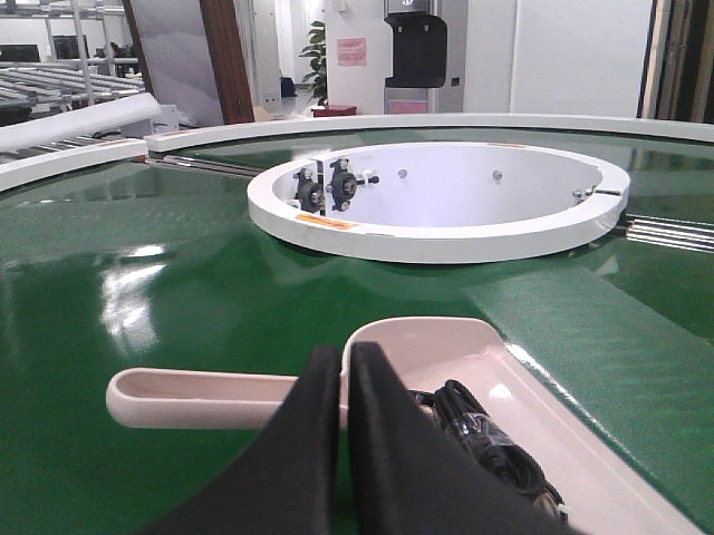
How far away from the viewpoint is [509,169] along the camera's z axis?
1.115 m

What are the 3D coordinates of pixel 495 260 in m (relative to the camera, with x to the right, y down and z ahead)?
(0.176, 0.020, 0.631)

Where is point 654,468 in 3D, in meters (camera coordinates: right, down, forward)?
(0.186, 0.135, 0.330)

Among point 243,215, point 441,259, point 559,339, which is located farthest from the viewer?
point 243,215

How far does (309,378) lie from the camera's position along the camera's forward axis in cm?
10.2

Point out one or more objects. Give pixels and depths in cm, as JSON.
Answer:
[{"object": "dustpan", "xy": [446, 346], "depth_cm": 43.7}]

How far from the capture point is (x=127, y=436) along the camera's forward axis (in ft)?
1.228

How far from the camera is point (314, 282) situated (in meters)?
0.605

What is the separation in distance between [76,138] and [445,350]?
1.587 meters

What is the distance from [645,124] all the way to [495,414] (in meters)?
1.319

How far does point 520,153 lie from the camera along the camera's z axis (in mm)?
1095

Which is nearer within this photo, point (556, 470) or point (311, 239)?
point (556, 470)

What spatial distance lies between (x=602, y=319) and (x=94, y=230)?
26.56 inches

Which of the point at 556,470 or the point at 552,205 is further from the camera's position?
the point at 552,205

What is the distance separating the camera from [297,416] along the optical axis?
0.282 ft

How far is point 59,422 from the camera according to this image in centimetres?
39.2

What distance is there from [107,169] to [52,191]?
185mm

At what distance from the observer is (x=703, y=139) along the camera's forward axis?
1.317 metres
